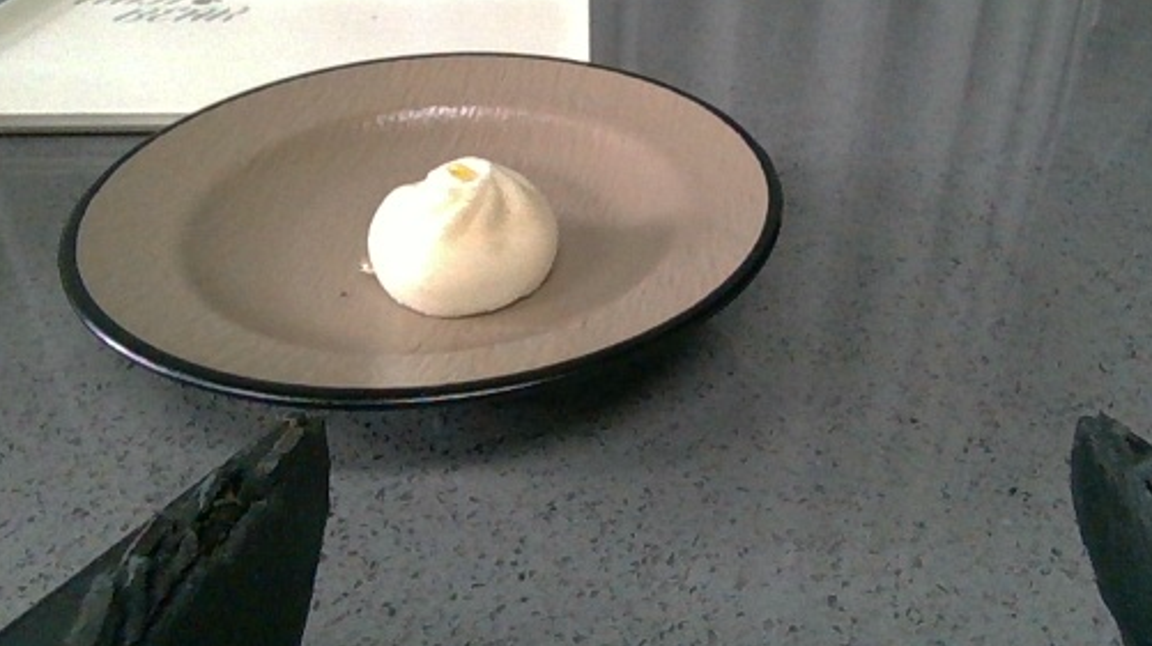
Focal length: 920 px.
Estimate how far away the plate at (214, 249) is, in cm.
27.4
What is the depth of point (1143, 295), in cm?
33.3
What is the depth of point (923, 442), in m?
0.265
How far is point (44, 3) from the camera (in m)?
0.619
